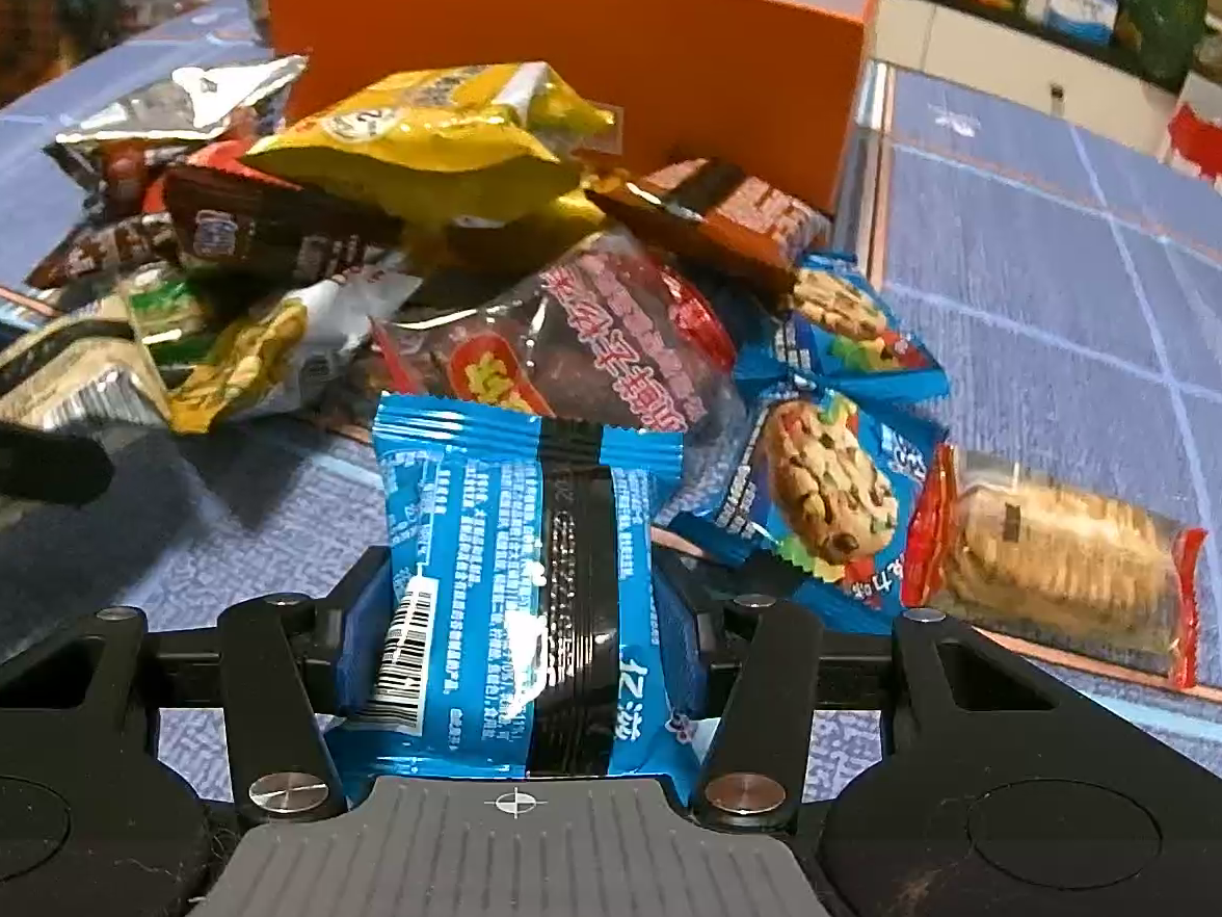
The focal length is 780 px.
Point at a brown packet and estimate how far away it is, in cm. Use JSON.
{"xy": [719, 214], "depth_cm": 23.0}
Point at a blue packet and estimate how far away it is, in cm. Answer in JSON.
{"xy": [829, 472], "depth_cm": 17.2}
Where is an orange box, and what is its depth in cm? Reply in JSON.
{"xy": [725, 41], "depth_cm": 25.9}
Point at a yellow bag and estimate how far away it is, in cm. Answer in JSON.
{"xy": [459, 143], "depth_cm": 19.3}
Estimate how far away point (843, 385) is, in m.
0.203
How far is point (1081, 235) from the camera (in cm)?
32.9
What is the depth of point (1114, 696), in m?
0.154
